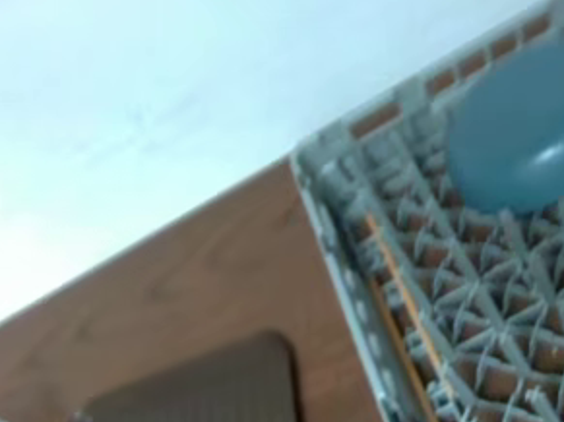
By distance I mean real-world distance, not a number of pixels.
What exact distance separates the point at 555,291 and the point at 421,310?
128mm

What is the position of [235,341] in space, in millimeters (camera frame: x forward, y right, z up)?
(729, -51, -150)

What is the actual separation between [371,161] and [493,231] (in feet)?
0.595

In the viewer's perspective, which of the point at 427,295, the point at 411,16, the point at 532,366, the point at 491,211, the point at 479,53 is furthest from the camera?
the point at 411,16

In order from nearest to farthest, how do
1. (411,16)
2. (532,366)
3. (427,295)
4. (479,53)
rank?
(532,366)
(427,295)
(479,53)
(411,16)

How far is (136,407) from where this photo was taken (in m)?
0.746

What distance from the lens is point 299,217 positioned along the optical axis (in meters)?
0.788

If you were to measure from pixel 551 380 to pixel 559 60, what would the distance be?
0.287 metres

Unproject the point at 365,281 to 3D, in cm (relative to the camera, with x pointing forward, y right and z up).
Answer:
(64.1, 8.7, -7.3)

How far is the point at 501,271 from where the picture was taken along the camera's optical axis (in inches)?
22.99

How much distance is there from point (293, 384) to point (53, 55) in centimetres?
42.2

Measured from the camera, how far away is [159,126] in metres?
0.795

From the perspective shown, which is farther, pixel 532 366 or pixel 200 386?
pixel 200 386

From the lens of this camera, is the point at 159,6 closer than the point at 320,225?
No

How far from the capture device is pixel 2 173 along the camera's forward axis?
803 mm

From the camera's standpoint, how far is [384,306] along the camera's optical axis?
24.84 inches

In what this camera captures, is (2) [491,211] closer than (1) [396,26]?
Yes

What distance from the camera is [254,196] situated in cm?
85.3

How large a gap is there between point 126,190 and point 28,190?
110mm

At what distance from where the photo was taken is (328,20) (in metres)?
0.733

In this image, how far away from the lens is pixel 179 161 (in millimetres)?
833

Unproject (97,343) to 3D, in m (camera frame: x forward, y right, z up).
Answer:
(0.846, -0.230, -0.171)

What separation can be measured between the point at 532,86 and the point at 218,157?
0.421 metres
